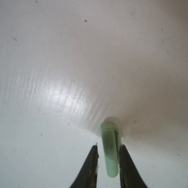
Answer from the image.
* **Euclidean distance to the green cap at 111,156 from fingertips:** 0.7 inches
